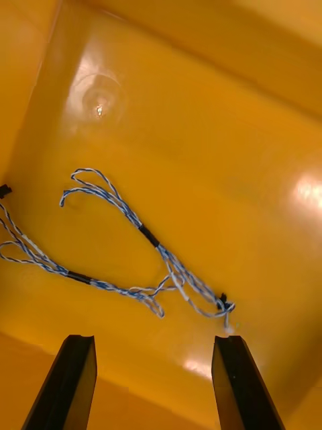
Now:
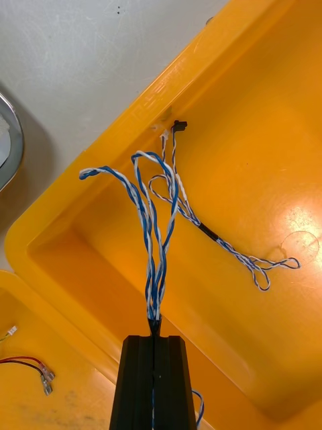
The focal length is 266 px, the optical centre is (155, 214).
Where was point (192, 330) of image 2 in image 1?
[117, 377]
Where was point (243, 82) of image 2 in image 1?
[40, 125]
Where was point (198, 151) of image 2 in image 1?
[32, 205]
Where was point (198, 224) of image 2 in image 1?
[66, 273]
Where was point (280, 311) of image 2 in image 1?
[195, 331]
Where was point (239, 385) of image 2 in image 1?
[197, 421]
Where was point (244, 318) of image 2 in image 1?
[162, 350]
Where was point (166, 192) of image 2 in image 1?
[24, 254]
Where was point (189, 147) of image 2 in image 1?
[22, 204]
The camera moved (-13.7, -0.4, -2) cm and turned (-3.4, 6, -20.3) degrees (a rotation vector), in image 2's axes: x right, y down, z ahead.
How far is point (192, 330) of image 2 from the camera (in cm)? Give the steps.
Match in image 1: (117, 377)
Lens distortion: small
Without the rotation = (117, 377) rotated by (3.4, -6, 20.3) degrees = (38, 333)
Disparity in x = 38 - 192 = -154 px
Pixels from centre = 38 - 155 = -117 px
Depth = (focal length * move right - pixels from centre * move ahead) / disparity = (266 * (-13.7) - (-117) * (-2)) / (-154) = (-3644.2 - 234) / (-154) = -3878.2 / (-154) = 25.2 cm
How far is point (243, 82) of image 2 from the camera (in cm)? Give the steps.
Match in image 1: (40, 125)
Lens distortion: small
Without the rotation = (40, 125) rotated by (3.4, -6, 20.3) degrees = (47, 60)
Disparity in x = 47 - 243 = -196 px
Pixels from centre = 47 - 155 = -108 px
Depth = (focal length * move right - pixels from centre * move ahead) / disparity = (266 * (-13.7) - (-108) * (-2)) / (-196) = (-3644.2 - 216) / (-196) = -3860.2 / (-196) = 19.7 cm
